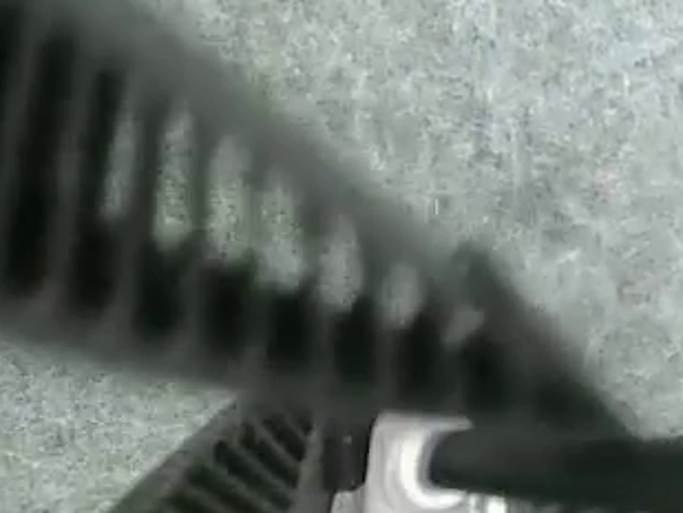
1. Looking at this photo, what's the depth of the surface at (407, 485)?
Estimated at 0.112 meters.
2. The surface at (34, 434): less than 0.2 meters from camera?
No.
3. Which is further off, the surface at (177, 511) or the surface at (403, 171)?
It's the surface at (403, 171).
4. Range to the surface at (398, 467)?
Approximately 0.111 meters.
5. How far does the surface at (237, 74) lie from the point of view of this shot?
Its depth is about 0.269 meters.
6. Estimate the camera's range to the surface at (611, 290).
It's roughly 0.283 meters from the lens.
